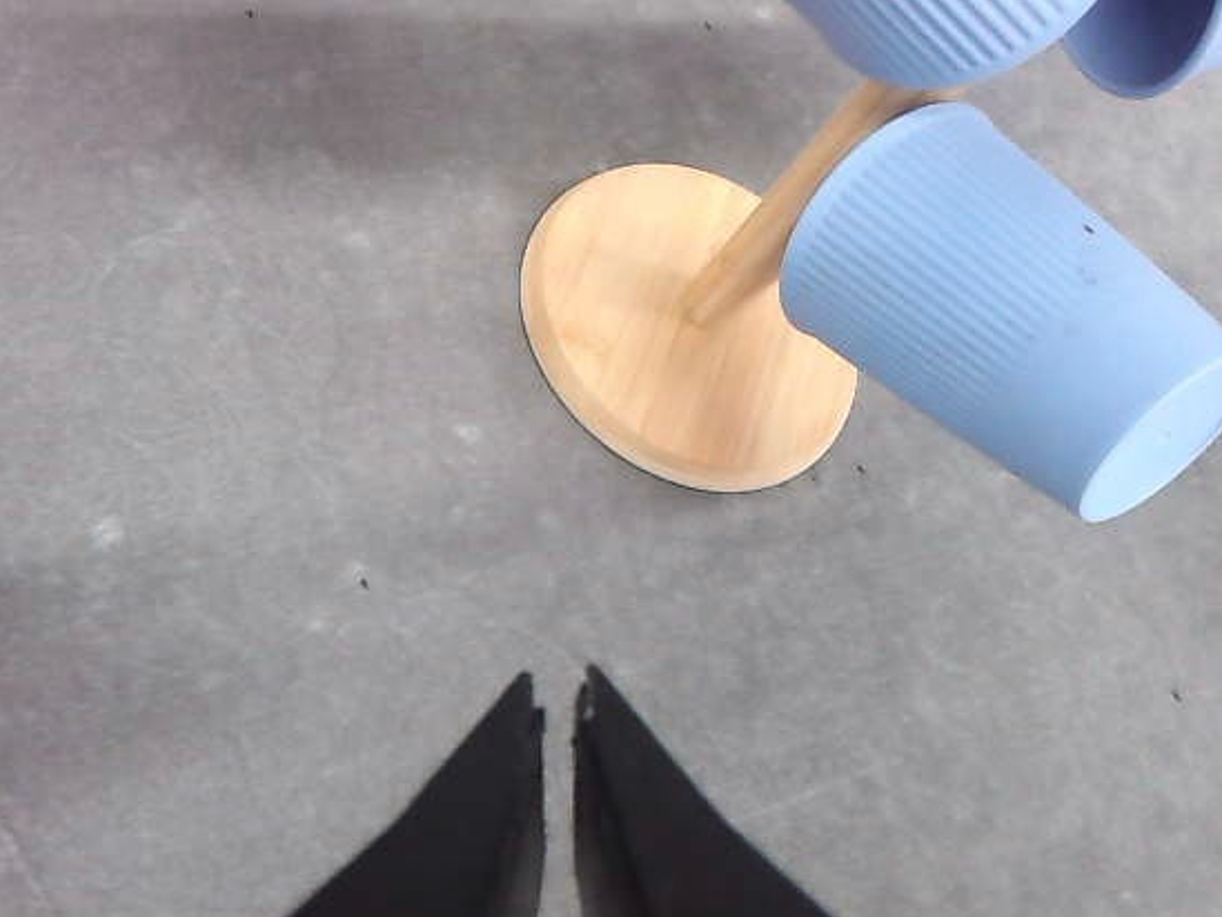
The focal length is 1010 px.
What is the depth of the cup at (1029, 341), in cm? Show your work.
Actual size ≈ 12.0 cm
Opposite edges: (836, 172), (1179, 473)
Apparent size = sqrt((1179 - 836)^2 + (473 - 172)^2) = 456 px
Distance = focal length * actual size / apparent size = 1010 * 12.0 / 456 = 26.6 cm
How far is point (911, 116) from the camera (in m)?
0.28
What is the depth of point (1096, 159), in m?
0.59
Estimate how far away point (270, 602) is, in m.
0.32
